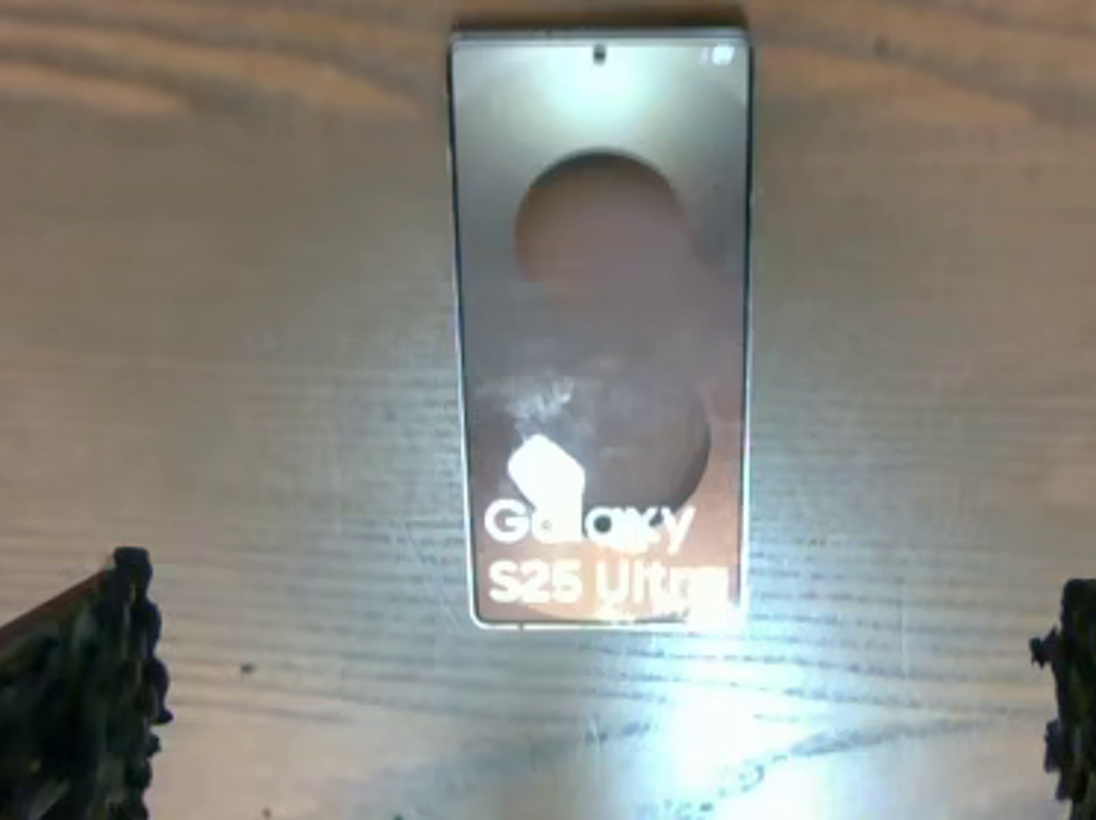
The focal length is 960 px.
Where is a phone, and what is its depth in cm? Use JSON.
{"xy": [600, 113], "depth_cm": 23.8}
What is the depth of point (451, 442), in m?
0.266
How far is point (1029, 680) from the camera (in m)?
0.287
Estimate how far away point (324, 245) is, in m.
0.253
